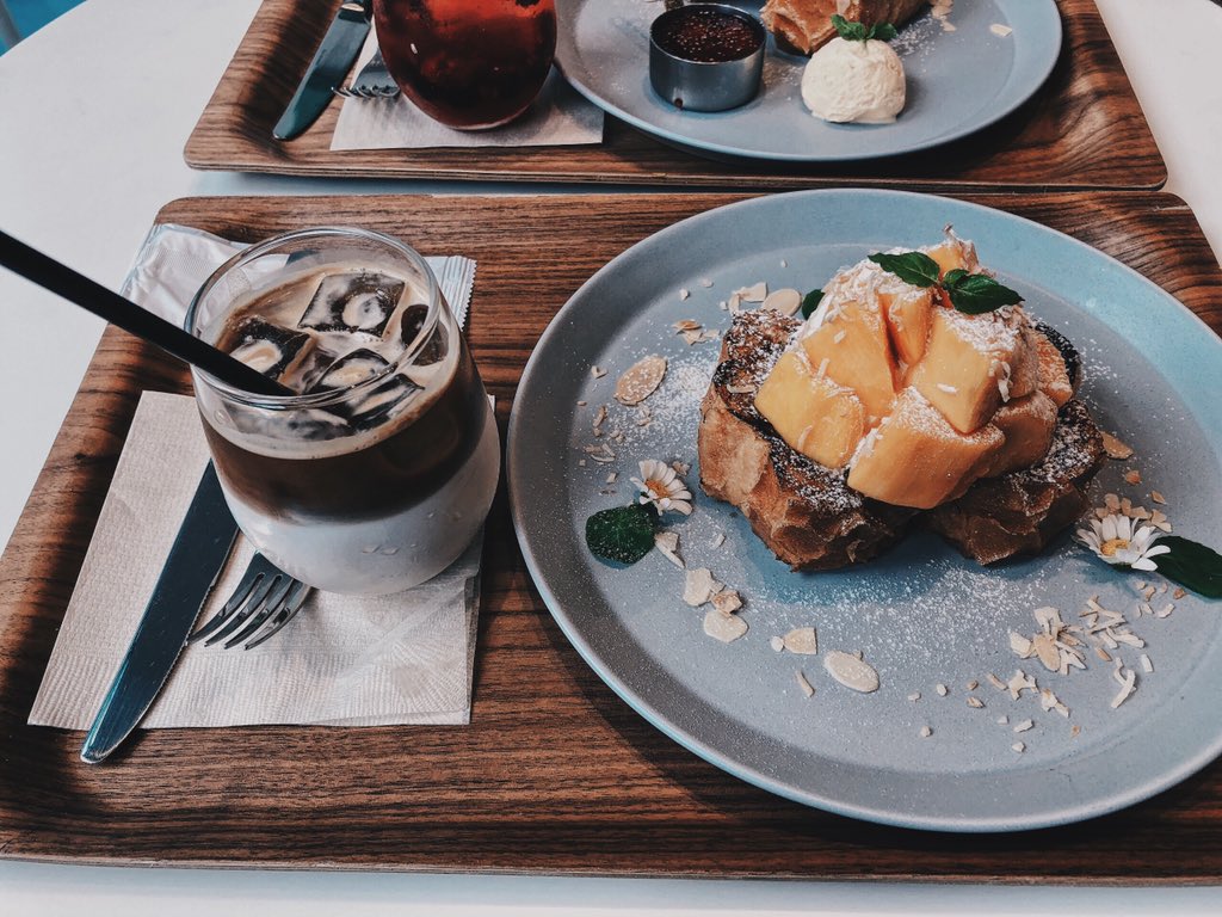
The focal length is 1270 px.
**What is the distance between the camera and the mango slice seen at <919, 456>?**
roughly 38.8 centimeters

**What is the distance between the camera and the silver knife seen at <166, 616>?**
roughly 40.6 centimeters

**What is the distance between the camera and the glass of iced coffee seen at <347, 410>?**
roughly 34.5 centimeters

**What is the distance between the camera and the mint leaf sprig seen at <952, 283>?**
roughly 40.3 centimeters

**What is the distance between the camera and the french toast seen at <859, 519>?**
roughly 40.8 centimeters

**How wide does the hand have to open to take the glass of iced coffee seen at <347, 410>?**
roughly 8.0 centimeters

